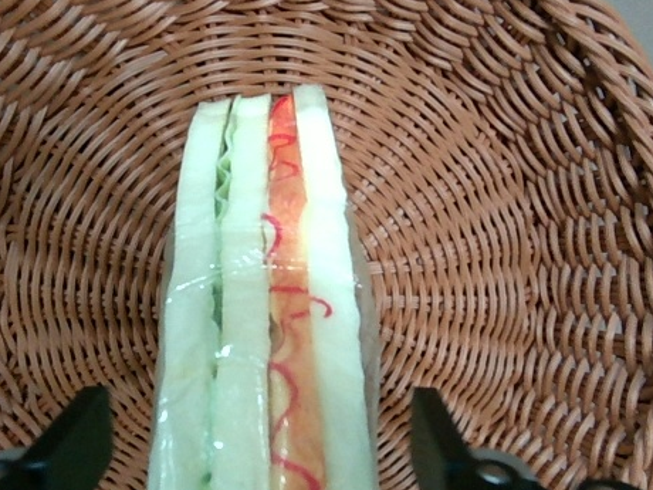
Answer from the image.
Depth to the spot at pixel (x=58, y=142), please.
Answer:
208 millimetres
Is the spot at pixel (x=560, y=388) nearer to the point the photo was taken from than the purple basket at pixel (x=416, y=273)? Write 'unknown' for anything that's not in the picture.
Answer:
unknown
Compute the depth of the sandwich at pixel (x=269, y=301) in camera coordinates. Write 'unknown' for anything that's not in the picture.
Answer:
142 millimetres
Checking: how far is the basket at pixel (x=530, y=232) from my camera right now? Write 'unknown' for anything that's not in the picture.
Answer:
227 millimetres
Please compare the spot at pixel (x=314, y=487) and the spot at pixel (x=26, y=206) and say which is nearer to the camera.
Answer:
The spot at pixel (x=314, y=487)
